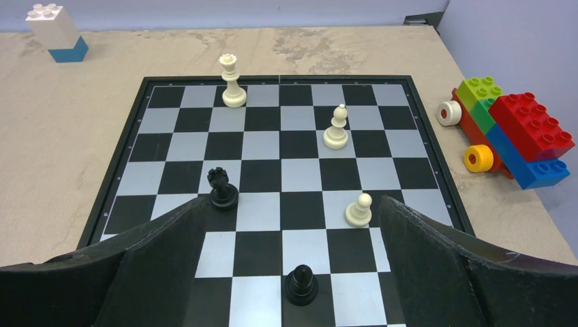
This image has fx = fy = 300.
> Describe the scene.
A black and white chessboard with a few white and black pieces sits on a pale, wood-like surface. Colourful toy bricks, some joined into a wheeled build, are to the right, and a small white and blue brick stack is at the top left. Two dark gripper fingers reach in from the bottom.
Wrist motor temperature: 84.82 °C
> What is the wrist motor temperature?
84.82 °C
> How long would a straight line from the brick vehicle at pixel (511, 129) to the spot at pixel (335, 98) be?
It comes to 169 mm.
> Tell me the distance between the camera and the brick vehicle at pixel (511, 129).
263 mm.
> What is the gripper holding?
Nothing, as far as can be seen.
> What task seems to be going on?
The gripper seems to be set up to move chess pieces on the board.
